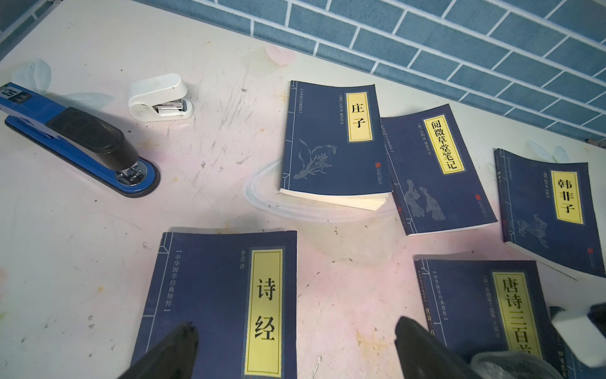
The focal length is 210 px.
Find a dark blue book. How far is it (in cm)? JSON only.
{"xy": [224, 283], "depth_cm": 18.8}
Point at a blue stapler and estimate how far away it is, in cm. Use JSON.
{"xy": [79, 137], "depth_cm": 17.3}
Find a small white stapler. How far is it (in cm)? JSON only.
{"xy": [156, 101], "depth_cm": 23.8}
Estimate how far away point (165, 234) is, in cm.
20.1
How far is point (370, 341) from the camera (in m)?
0.213
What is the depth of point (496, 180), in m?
0.359
